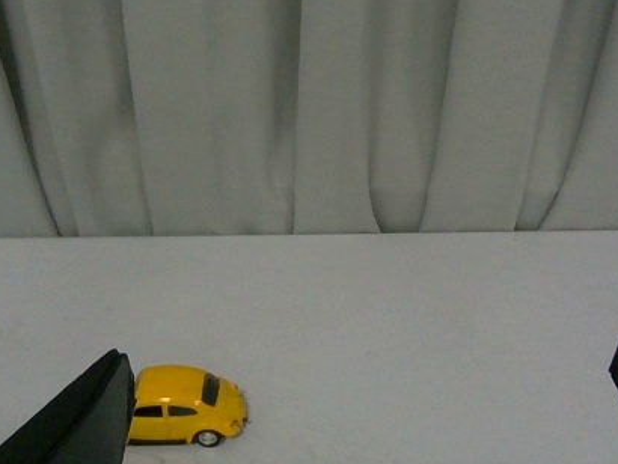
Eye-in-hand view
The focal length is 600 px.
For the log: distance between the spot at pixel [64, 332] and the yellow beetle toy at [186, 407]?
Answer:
18.4 centimetres.
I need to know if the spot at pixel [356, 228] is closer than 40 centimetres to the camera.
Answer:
Nope.
